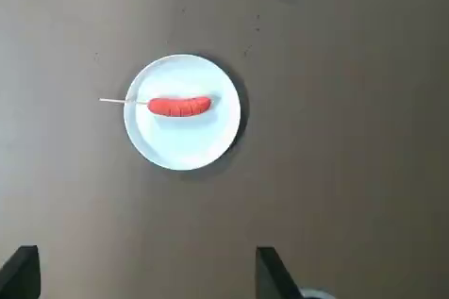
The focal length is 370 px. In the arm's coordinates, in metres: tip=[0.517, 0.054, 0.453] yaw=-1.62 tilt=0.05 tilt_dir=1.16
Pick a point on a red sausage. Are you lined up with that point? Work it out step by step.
Red sausage: pixel (165, 107)
Going straight down, the gripper lands at: (177, 128)
Offset right in the image ≈ -0.018 m
Offset up in the image ≈ 0.037 m
Image right, in the arm's axes = (cos(yaw), sin(yaw)) = (cos(-1.62), sin(-1.62)) = (-0.049, -0.999)
Image up, in the arm's axes = (-sin(yaw), cos(yaw)) = (0.999, -0.049)
Move = offset right × image right + offset up × image up = -0.018 × (-0.049, -0.999) + 0.037 × (0.999, -0.049) = (0.038, 0.016) m
Target = tip + move = (0.517, 0.054) + (0.038, 0.016) = (0.555, 0.070) m
Length of the move = √(0.038² + 0.016²) = 0.041 m
Lined up (within 0.02 m)? 0.041 ≥ 0.02, so no
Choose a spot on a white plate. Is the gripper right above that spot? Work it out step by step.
White plate: pixel (175, 143)
Going straight down, the gripper lands at: (177, 128)
Offset right in the image ≈ -0.003 m
Offset up in the image ≈ -0.025 m
Image right, in the arm's axes = (cos(yaw), sin(yaw)) = (cos(-1.62), sin(-1.62)) = (-0.049, -0.999)
Image up, in the arm's axes = (-sin(yaw), cos(yaw)) = (0.999, -0.049)
Move = offset right × image right + offset up × image up = -0.003 × (-0.049, -0.999) + (-0.025) × (0.999, -0.049) = (-0.025, 0.004) m
Target = tip + move = (0.517, 0.054) + (-0.025, 0.004) = (0.492, 0.058) m
Length of the move = √((-0.025)² + 0.004²) = 0.025 m
Lined up (within 0.02 m)? 0.025 ≥ 0.02, so no
